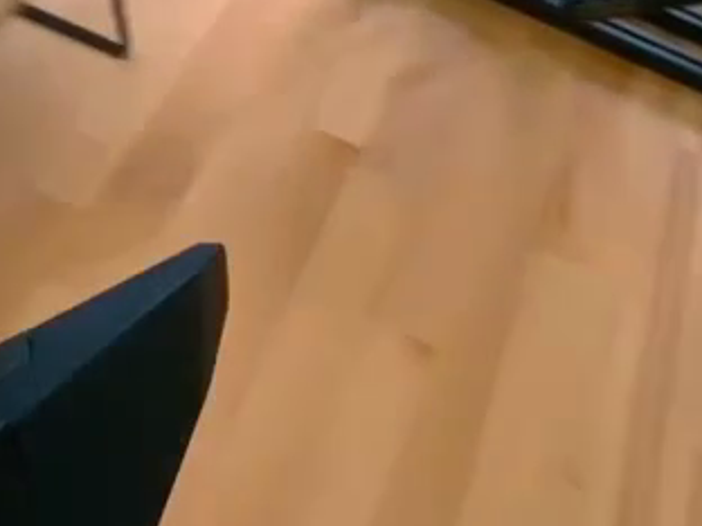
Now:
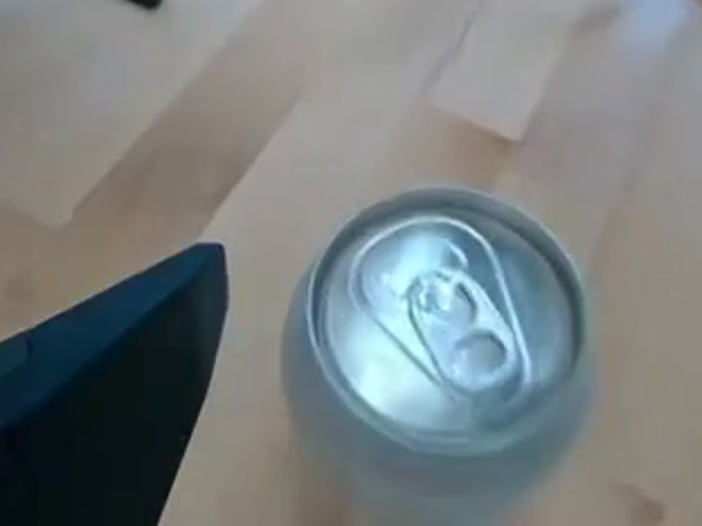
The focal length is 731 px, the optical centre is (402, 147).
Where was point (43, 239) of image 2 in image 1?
[78, 220]
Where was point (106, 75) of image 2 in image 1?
[98, 109]
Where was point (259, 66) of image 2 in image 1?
[198, 100]
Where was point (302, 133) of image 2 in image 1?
[230, 147]
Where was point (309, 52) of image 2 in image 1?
[230, 89]
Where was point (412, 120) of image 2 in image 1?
[298, 135]
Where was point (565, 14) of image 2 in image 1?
[395, 58]
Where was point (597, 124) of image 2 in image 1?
[410, 135]
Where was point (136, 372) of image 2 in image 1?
on the gripper
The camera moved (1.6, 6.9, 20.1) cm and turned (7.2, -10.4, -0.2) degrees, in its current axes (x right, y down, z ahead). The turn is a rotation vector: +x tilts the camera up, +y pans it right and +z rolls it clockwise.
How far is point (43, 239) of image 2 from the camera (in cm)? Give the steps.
Match in image 1: (78, 220)
Lens distortion: small
Without the rotation = (78, 220) rotated by (-7.2, 10.4, 0.2) degrees = (221, 306)
Disparity in x = 221 - 43 = 178 px
Pixels from centre = 221 - 402 = -181 px
Depth = (focal length * move right - pixels from centre * move ahead) / disparity = (731 * 1.6 - (-181) * 20.1) / 178 = (1169.6 - (-3638.1)) / 178 = 4807.7 / 178 = 27.0 cm
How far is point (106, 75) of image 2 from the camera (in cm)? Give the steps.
Match in image 1: (98, 109)
Lens distortion: small
Without the rotation = (98, 109) rotated by (-7.2, 10.4, 0.2) degrees = (244, 200)
Disparity in x = 244 - 106 = 138 px
Pixels from centre = 244 - 402 = -158 px
Depth = (focal length * move right - pixels from centre * move ahead) / disparity = (731 * 1.6 - (-158) * 20.1) / 138 = (1169.6 - (-3175.8)) / 138 = 4345.4 / 138 = 31.5 cm
